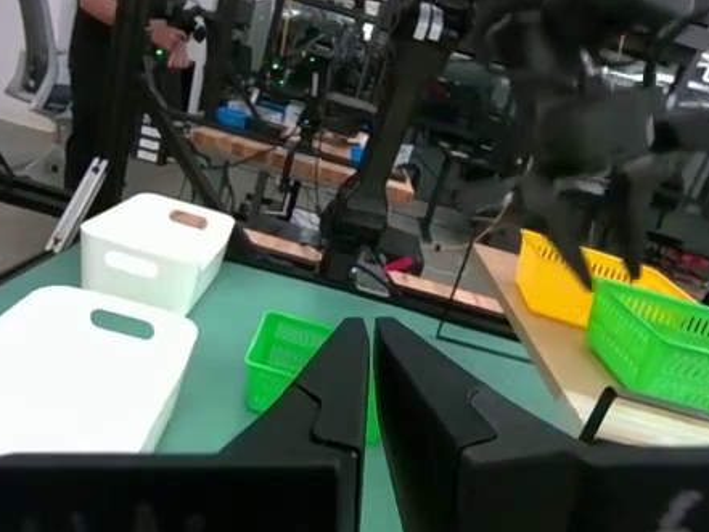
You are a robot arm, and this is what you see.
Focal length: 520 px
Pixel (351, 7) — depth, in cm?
~321.7 centimeters
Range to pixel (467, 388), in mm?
~77 millimeters
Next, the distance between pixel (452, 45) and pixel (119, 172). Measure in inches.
~19.3 inches
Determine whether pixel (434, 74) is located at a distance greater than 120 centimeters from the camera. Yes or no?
no
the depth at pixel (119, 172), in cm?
~74.7 centimeters
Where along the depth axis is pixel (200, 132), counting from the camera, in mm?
~1758 millimeters
